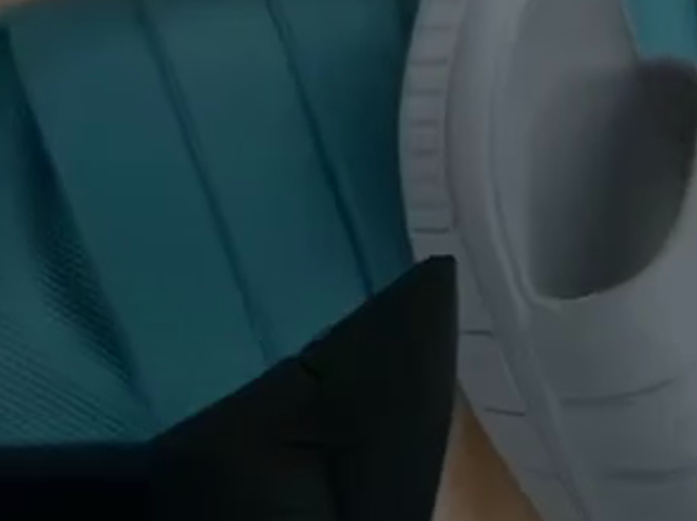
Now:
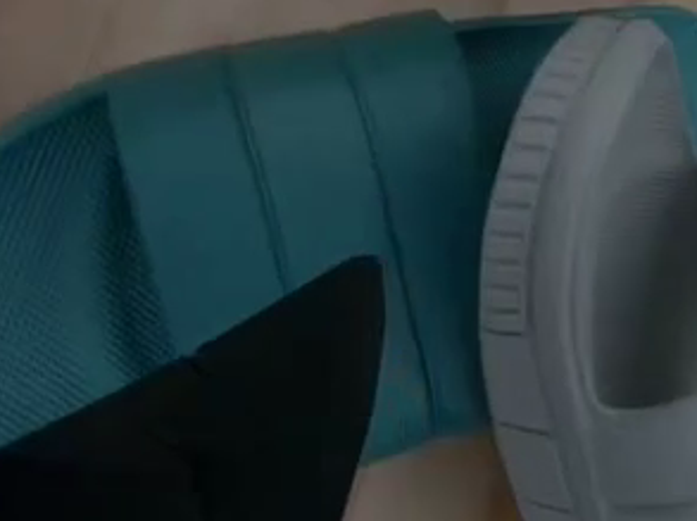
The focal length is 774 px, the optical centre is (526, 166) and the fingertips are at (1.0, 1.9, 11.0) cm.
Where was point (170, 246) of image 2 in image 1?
[87, 176]
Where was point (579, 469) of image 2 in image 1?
[525, 367]
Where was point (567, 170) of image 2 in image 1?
[476, 46]
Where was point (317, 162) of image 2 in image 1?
[235, 78]
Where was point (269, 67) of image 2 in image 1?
out of view
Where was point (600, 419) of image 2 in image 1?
[540, 312]
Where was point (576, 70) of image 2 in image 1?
out of view
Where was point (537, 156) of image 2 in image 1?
[445, 37]
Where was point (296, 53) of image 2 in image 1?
out of view
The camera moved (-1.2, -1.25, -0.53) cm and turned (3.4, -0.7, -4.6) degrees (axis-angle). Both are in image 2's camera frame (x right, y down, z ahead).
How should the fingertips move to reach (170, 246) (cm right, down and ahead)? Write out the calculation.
In image 1: (87, 176)
Lens distortion: small
Corrected for the turn = (87, 176) rotated by (-3.4, 0.7, 4.6) degrees = (98, 187)
Disparity in x = 98 - 170 = -72 px
Pixels from centre = 98 - 526 = -428 px
Depth = (focal length · move right - pixels from centre · move ahead) / disparity = (774 · (-1.2) - (-428) · (-0.53)) / (-72) = (-928.8 - 226.84) / (-72) = -1155.64 / (-72) = 16.1 cm
Right of the camera = (x - centre x) · depth / focal length = (170 - 526) · 16.1 / 774 = -7.4 cm
Down from the camera = (y - centre y) · depth / focal length = (246 - 166) · 16.1 / 774 = 1.7 cm
Offset = (right, down, depth) - fingertips = (-7.4, 1.7, 16.1) - (1.0, 1.9, 11.0) = (-8.4, -0.2, 5.1) cm
Would closing now pinch that exact spot? no
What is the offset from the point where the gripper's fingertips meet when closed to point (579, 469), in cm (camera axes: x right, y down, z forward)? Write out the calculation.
In image 1: (525, 367)
Lens distortion: small
Corrected for the turn = (525, 367) rotated by (-3.4, 0.7, 4.6) degrees = (516, 416)
Disparity in x = 516 - 579 = -63 px
Pixels from centre = 516 - 526 = -10 px
Depth = (focal length · move right - pixels from centre · move ahead) / disparity = (774 · (-1.2) - (-10) · (-0.53)) / (-63) = (-928.8 - 5.3) / (-63) = -934.1 / (-63) = 14.8 cm
Right of the camera = (x - centre x) · depth / focal length = (579 - 526) · 14.8 / 774 = 1.0 cm
Down from the camera = (y - centre y) · depth / focal length = (469 - 166) · 14.8 / 774 = 5.8 cm
Offset = (right, down, depth) - fingertips = (1.0, 5.8, 14.8) - (1.0, 1.9, 11.0) = (0.0, 3.9, 3.8) cm
Would closing now pinch that exact spot? no
